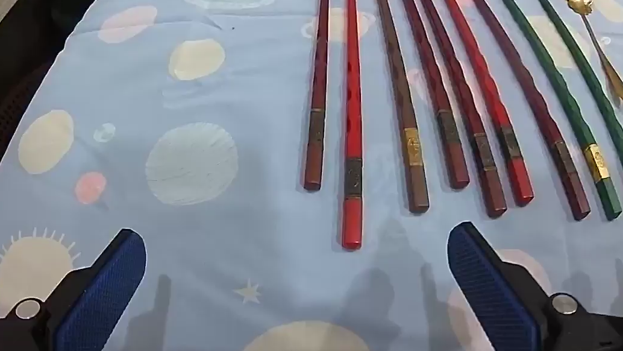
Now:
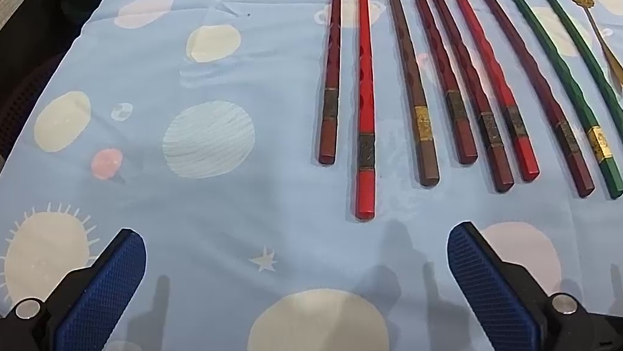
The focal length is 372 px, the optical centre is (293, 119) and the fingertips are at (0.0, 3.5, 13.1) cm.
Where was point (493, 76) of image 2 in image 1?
[487, 93]
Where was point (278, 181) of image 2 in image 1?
[262, 209]
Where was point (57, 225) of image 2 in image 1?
[43, 251]
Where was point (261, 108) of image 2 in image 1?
[245, 131]
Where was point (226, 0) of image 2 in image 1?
[210, 12]
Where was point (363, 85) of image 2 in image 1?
[351, 105]
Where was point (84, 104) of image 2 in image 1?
[67, 124]
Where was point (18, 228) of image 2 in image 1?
[5, 253]
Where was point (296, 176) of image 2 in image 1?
[280, 204]
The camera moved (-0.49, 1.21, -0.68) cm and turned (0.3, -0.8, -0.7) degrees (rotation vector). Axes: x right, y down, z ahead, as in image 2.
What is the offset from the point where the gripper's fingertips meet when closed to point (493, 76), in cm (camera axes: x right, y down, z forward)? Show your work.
Same point in image 1: (487, 93)
Lens distortion: too large to triangulate
Depth by eye ~ 18.1 cm
Right of the camera ~ 11.0 cm
Down from the camera ~ -2.3 cm
Offset = (right, down, depth) - fingertips = (11.0, -2.3, 18.1) - (0.0, 3.5, 13.1) = (11.0, -5.8, 5.0) cm
Between the fingers? no
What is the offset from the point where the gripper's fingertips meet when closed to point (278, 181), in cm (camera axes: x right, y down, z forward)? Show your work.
Same point in image 1: (262, 209)
Lens distortion: small
Corrected for the turn = (262, 209) rotated by (-0.3, 0.8, 0.7) degrees = (266, 211)
Disparity in y = 211 - 181 = 30 px
Pixels from centre = 211 - 119 = 92 px
Depth = (focal length * move down - pixels from centre * move ahead) / disparity = (372 * 1.21 - 92 * (-0.68)) / 30 = (450.12 - (-62.56)) / 30 = 512.68 / 30 = 17.1 cm
Right of the camera = (x - centre x) * depth / focal length = (278 - 293) * 17.1 / 372 = -0.7 cm
Down from the camera = (y - centre y) * depth / focal length = (181 - 119) * 17.1 / 372 = 2.9 cm
Offset = (right, down, depth) - fingertips = (-0.7, 2.9, 17.1) - (0.0, 3.5, 13.1) = (-0.7, -0.6, 4.0) cm
Between the fingers? no
